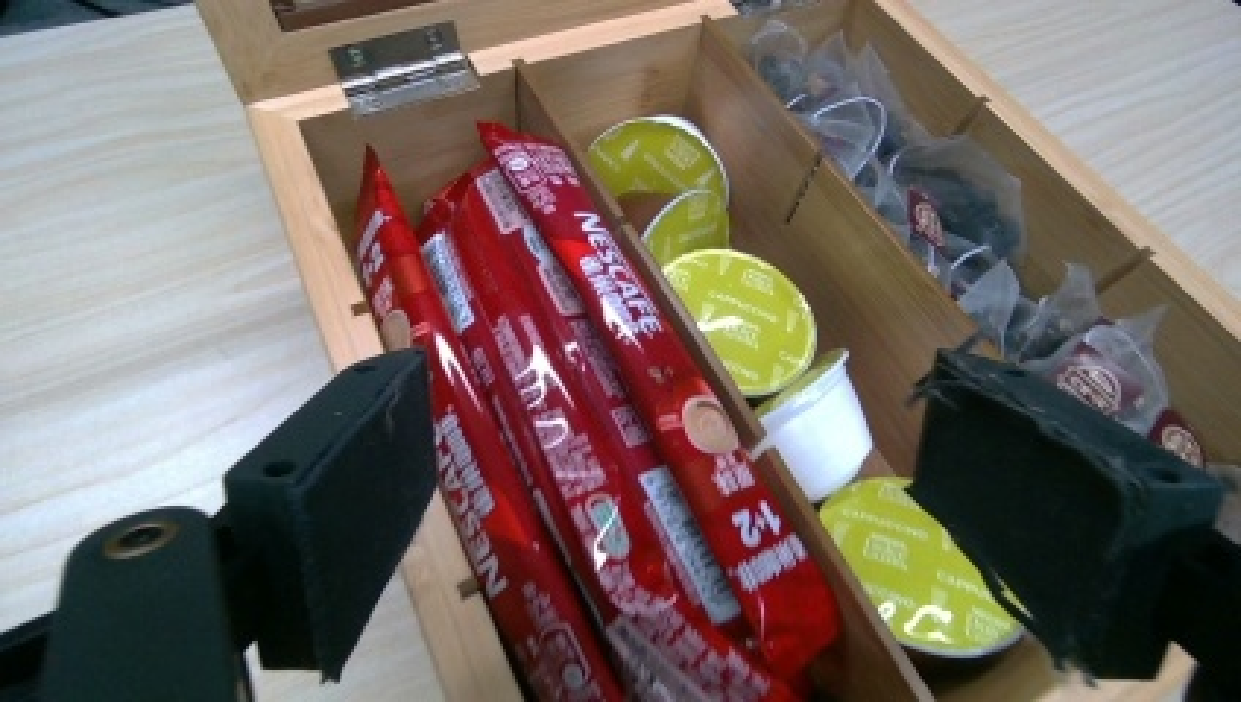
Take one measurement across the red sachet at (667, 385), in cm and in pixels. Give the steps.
True span ≈ 14.3 cm
Opposite edges: (533, 139), (813, 652)
Span in pixels = sqrt((813 - 533)^2 + (652 - 139)^2) = 584 px
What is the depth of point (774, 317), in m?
0.195
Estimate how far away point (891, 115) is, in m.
0.225
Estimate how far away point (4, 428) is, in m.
0.202
